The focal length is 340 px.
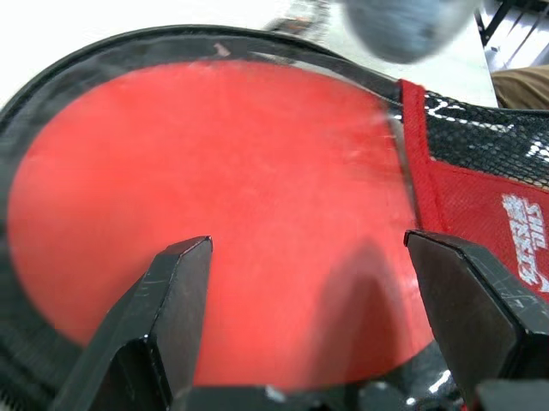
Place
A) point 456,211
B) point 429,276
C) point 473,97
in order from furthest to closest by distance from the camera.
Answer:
point 473,97, point 456,211, point 429,276

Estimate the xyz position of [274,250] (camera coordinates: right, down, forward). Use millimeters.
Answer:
(0, 15, 117)

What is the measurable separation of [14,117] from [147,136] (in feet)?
0.16

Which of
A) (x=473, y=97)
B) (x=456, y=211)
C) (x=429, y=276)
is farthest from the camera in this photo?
(x=473, y=97)

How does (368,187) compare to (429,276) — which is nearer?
(429,276)

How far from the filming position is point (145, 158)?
129 millimetres

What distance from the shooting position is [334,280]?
11.3 centimetres

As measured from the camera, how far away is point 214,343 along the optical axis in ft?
0.32

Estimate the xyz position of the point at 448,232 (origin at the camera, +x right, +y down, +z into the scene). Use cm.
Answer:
(6.7, 1.0, 12.9)

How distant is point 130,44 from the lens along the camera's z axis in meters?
0.16

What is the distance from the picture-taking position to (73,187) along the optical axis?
0.379 ft

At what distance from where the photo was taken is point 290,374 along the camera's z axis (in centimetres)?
9.5

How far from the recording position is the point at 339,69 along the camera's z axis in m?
0.18

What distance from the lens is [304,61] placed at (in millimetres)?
180

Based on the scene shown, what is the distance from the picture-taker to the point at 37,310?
0.09 meters

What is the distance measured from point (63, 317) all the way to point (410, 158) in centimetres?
14.4

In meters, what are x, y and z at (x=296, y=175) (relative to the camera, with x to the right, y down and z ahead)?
(0.009, -0.013, 0.138)

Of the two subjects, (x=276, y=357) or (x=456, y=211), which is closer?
(x=276, y=357)

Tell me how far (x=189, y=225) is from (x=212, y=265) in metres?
0.02

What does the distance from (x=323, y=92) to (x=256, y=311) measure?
11.5cm

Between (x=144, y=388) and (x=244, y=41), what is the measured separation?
0.558ft

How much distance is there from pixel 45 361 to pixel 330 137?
13.0 cm

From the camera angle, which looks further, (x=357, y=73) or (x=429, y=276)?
(x=357, y=73)
